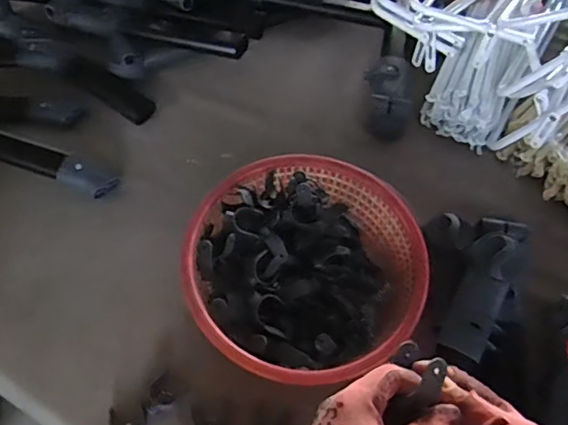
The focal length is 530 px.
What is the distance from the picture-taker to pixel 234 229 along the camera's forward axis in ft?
2.257

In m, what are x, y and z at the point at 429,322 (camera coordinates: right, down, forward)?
(0.187, 0.141, 0.685)

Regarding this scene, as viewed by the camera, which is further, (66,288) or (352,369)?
(66,288)

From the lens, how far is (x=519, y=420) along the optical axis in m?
0.385

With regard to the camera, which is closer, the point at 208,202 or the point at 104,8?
the point at 208,202

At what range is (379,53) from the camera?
0.964 metres

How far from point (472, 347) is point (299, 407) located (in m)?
0.221

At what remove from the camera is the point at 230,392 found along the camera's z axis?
2.131ft

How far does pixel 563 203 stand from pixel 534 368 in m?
0.296

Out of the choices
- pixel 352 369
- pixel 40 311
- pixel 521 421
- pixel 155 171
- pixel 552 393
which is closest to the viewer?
pixel 521 421

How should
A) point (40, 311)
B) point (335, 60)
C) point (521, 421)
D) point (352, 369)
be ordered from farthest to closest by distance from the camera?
point (335, 60), point (40, 311), point (352, 369), point (521, 421)

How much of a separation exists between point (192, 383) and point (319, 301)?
18.8 cm

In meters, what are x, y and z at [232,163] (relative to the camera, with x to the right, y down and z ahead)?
(-0.082, -0.079, 0.852)

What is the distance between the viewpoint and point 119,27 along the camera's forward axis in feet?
3.054

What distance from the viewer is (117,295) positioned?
28.83 inches

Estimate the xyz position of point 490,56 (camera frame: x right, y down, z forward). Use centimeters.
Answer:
(33.0, -25.0, 85.3)

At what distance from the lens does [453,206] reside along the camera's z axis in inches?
34.01

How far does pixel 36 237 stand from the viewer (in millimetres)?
753

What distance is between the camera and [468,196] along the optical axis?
2.833ft

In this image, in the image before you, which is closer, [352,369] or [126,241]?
[352,369]

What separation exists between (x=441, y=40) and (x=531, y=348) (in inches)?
20.37

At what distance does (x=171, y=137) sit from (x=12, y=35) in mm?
347

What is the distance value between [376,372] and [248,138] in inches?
22.31
